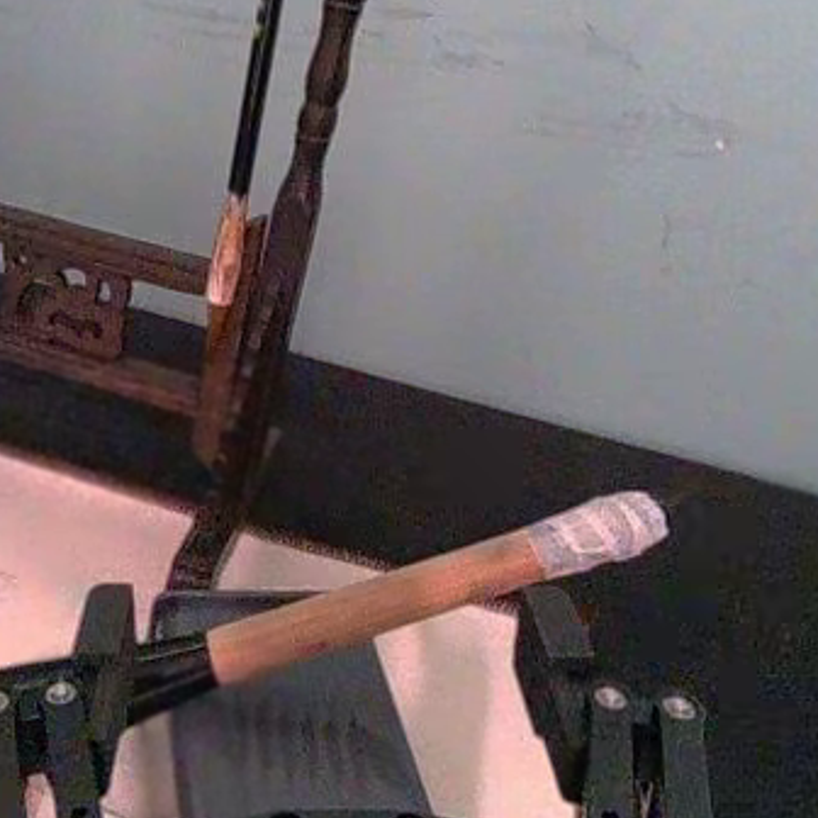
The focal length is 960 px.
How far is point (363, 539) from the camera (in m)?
0.38
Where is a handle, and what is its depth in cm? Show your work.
Location: (612, 529)
Opposite edges: (209, 656), (662, 513)
Apparent size = √((662 − 209)² + (656 − 513)²) = 475 px
True size ≈ 11.4 cm
Depth = focal length × true size / apparent size = 960 × 11.4 / 475 = 23.0 cm
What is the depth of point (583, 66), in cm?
42.7
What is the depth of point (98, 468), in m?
0.39
